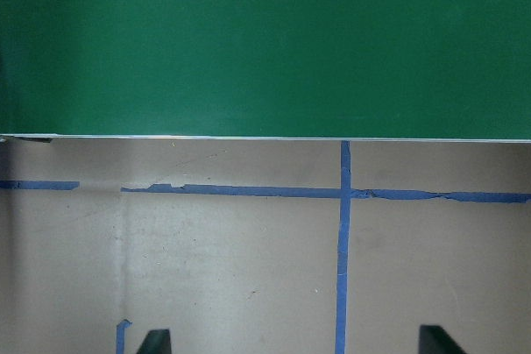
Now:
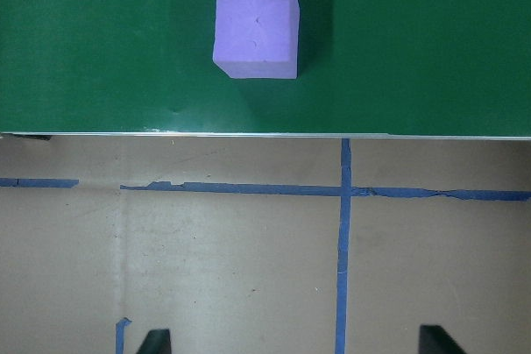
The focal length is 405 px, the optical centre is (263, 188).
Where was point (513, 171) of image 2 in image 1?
[512, 173]
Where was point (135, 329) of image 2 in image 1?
[135, 331]
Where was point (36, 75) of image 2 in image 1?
[37, 78]
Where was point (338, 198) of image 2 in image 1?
[338, 200]
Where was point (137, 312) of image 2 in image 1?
[137, 314]
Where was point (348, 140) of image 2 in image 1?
[347, 143]
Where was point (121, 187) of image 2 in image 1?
[121, 189]
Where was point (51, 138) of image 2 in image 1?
[51, 140]
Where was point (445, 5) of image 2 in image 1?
[444, 9]
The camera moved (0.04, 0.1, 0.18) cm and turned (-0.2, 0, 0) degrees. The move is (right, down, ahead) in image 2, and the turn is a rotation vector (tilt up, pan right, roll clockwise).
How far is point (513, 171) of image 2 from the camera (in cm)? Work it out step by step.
Match in image 1: (512, 173)
Lens distortion: small
Without the rotation = (512, 173) rotated by (0.2, 0, 0) degrees = (512, 172)
Disparity in x = 512 - 513 = -1 px, too small to triangulate
Estimated depth ≈ 40.0 cm
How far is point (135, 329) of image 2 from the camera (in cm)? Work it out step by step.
Match in image 1: (135, 331)
Lens distortion: small
Without the rotation = (135, 331) rotated by (0.2, 0, 0) degrees = (135, 329)
Disparity in x = 135 - 135 = 0 px, too small to triangulate
Estimated depth ≈ 46.5 cm
